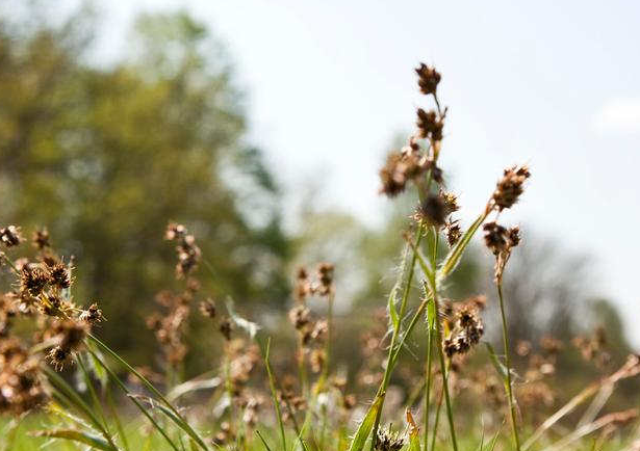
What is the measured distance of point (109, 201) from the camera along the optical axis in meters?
25.1

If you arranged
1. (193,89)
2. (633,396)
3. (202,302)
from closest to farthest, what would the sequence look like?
(202,302)
(633,396)
(193,89)

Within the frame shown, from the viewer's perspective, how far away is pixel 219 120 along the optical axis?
31.2m

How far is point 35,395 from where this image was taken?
1769 mm

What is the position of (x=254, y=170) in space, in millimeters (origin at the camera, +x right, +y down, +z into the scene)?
(-2468, -2039, 32036)

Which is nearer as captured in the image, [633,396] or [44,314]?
[44,314]

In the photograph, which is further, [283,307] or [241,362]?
[283,307]

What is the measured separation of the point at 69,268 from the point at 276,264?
3023cm

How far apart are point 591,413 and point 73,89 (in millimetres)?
24347

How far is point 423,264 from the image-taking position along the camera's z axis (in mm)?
1524

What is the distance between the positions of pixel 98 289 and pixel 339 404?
2367 centimetres

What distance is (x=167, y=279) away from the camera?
82.9ft

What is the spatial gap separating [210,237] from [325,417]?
25283 mm

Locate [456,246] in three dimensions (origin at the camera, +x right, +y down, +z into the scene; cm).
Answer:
(28, 4, 177)

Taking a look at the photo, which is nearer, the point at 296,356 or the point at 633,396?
the point at 296,356

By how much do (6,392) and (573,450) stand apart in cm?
307

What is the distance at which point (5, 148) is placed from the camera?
2560cm

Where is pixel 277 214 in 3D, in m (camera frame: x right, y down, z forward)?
(-1.63, -0.41, 32.34)

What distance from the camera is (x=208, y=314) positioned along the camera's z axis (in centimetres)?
247

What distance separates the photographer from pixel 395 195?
1.47m

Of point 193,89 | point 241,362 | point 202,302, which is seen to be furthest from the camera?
point 193,89

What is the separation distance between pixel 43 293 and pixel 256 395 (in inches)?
63.8

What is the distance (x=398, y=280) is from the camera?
1826 mm
